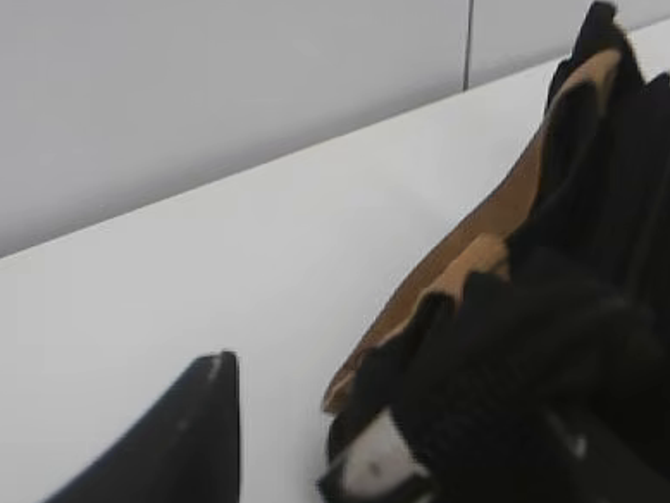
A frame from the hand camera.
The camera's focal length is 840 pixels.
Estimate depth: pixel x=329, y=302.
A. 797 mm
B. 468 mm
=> B
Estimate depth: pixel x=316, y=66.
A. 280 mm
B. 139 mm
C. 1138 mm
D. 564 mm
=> D
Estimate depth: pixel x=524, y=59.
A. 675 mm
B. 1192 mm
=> A
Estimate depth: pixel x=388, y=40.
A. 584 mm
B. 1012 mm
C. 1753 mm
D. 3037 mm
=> A
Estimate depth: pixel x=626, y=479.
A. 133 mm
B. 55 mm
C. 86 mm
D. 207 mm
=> C
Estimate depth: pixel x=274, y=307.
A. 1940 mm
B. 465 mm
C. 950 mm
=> B
